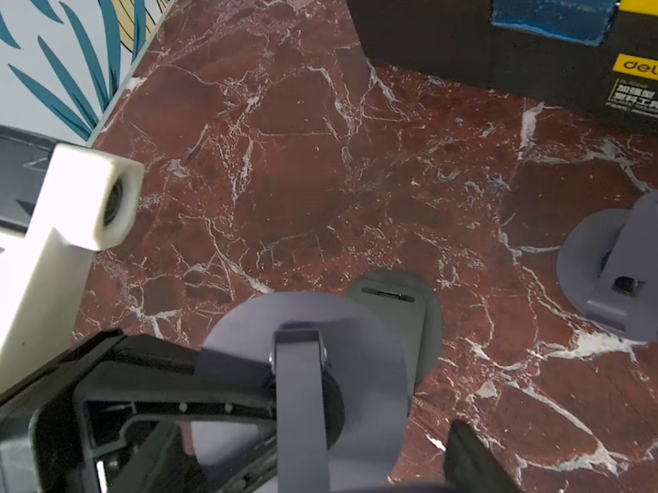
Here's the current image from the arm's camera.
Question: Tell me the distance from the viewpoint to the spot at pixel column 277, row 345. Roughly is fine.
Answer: 152 mm

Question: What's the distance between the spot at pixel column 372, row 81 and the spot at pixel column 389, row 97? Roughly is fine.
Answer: 27 mm

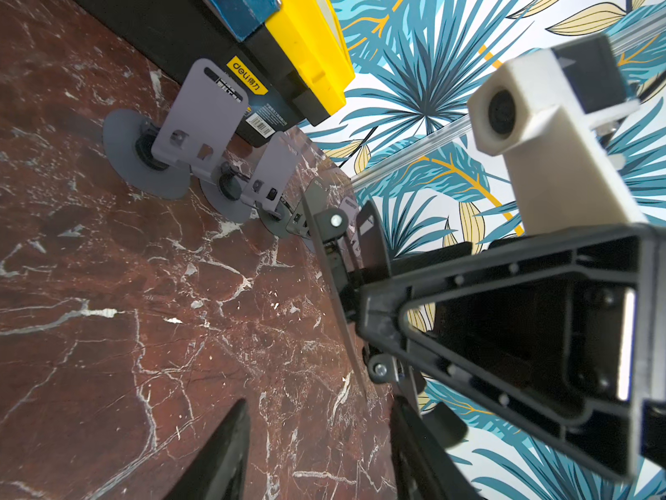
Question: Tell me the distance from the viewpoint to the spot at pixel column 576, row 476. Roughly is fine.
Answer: 608 mm

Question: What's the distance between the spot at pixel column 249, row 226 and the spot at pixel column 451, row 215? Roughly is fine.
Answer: 627 mm

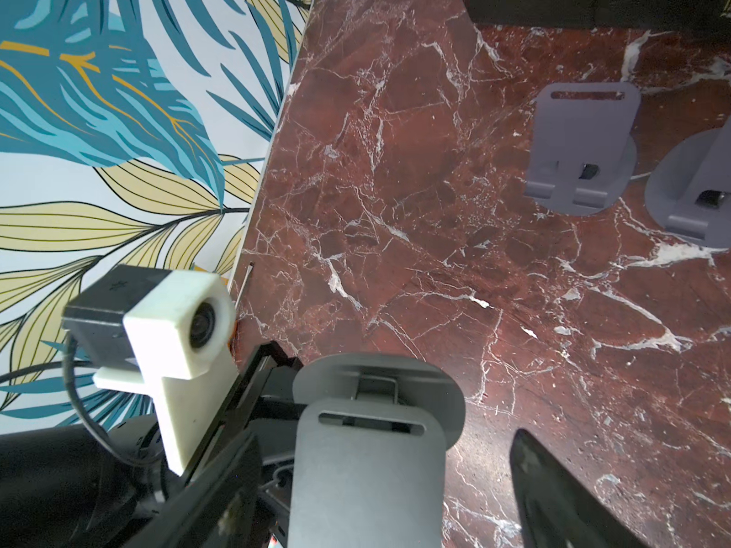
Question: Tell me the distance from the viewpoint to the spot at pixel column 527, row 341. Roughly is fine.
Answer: 290 mm

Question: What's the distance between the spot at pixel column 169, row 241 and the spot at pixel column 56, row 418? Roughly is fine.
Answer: 303 mm

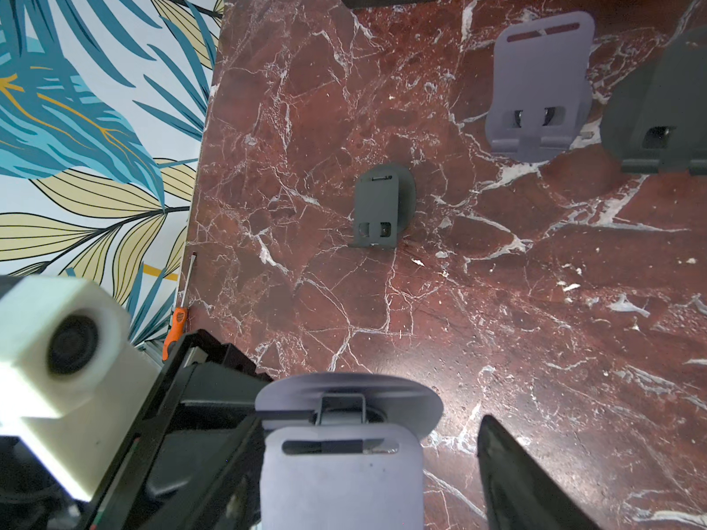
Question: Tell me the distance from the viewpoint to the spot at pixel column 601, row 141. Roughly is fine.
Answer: 244 mm

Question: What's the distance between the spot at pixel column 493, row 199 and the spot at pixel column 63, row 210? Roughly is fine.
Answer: 645 mm

